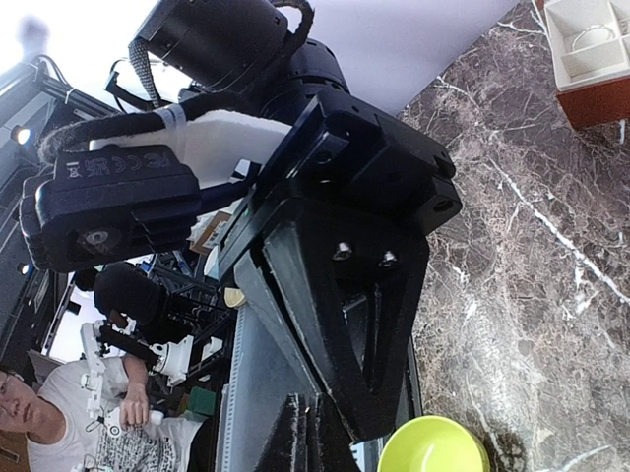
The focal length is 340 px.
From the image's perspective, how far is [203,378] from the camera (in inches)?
34.95

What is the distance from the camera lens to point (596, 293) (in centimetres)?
21.6

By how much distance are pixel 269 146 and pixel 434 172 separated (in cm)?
6.0

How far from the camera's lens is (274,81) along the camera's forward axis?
157 mm

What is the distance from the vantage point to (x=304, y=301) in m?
0.101

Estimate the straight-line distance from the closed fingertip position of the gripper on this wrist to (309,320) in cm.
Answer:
2.8

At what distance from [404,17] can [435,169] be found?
561 millimetres

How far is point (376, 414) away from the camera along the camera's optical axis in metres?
0.097

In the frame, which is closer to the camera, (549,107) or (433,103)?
(549,107)

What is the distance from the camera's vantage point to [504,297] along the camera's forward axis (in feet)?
0.981

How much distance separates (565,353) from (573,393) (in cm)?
3.7

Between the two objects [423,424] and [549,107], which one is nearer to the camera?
[423,424]

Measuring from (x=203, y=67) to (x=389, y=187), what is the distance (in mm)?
100

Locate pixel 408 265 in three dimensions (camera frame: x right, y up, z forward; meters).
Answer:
(0.039, -0.011, 0.123)

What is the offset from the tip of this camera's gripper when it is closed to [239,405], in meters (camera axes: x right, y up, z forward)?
(-0.137, -0.298, 0.538)

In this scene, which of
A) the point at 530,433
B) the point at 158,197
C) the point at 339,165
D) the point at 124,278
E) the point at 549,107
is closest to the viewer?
the point at 158,197

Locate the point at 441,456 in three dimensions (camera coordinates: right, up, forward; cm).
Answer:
(13.3, -21.5, 26.4)

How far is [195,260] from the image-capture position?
3619 mm

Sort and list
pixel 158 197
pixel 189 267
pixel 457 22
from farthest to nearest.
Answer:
pixel 189 267
pixel 457 22
pixel 158 197

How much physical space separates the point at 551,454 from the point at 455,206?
0.821 ft

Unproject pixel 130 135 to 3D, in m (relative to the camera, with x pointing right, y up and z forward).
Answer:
(-0.051, 0.030, 0.086)

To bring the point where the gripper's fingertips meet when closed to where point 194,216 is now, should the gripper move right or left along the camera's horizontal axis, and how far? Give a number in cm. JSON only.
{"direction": "left", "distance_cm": 3.3}

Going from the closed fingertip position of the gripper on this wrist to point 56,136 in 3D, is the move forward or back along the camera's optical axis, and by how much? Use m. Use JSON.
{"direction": "back", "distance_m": 0.018}

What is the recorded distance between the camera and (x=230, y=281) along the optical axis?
149 millimetres

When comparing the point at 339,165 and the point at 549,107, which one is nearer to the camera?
the point at 339,165

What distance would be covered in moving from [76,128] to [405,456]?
360mm

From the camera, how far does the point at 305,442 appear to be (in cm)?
7.0
